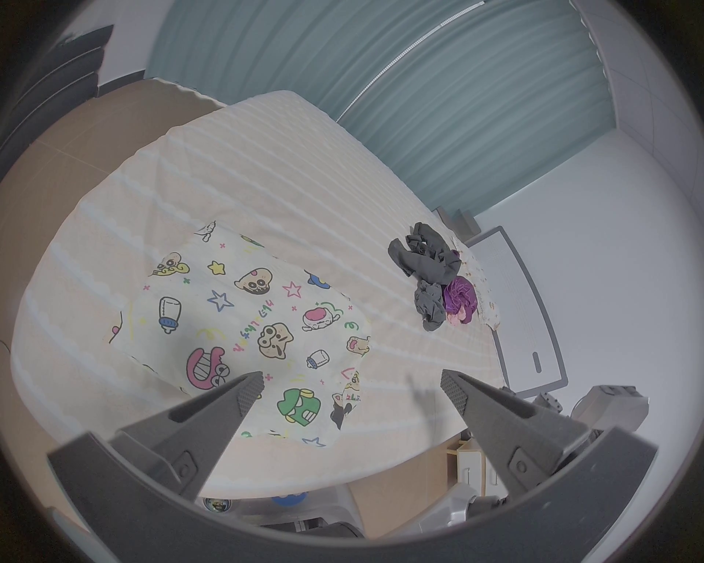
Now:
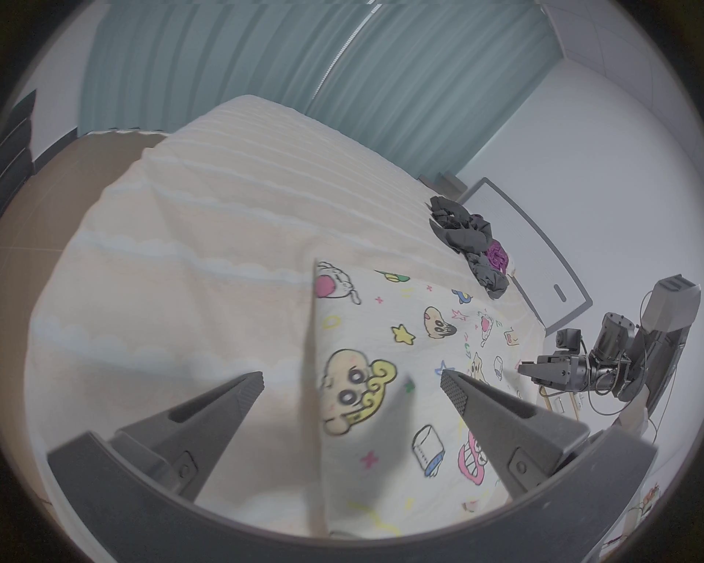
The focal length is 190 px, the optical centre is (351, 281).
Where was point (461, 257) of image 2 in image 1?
[410, 281]
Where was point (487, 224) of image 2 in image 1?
[458, 262]
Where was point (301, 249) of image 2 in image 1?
[217, 214]
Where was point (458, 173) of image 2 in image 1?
[477, 215]
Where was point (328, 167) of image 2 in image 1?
[301, 169]
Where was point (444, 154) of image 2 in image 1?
[467, 192]
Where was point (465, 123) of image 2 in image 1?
[494, 168]
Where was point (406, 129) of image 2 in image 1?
[433, 159]
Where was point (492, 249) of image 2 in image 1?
[459, 288]
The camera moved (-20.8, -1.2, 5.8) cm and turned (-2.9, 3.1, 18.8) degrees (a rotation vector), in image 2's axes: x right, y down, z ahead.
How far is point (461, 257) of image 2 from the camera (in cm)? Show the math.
Match in image 1: (410, 281)
Lens distortion: too large to triangulate
Depth by eye ~ 55.9 cm
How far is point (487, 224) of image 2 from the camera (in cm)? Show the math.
Match in image 1: (458, 262)
Lens distortion: too large to triangulate
Depth by eye ~ 62.8 cm
